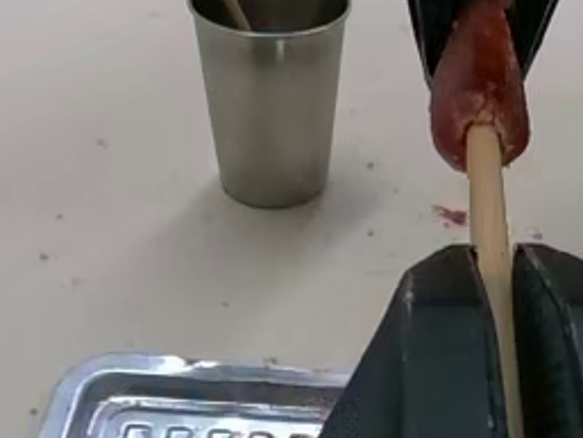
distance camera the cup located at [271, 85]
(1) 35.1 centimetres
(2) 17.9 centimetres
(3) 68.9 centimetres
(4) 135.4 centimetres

1

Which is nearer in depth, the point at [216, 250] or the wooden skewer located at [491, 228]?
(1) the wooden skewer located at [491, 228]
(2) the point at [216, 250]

1

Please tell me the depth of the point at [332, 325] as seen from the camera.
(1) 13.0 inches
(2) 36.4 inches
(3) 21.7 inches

1

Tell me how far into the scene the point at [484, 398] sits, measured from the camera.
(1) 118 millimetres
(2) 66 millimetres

2

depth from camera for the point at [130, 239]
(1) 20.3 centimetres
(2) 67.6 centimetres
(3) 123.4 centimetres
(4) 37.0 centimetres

4

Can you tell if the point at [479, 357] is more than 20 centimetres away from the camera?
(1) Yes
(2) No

2

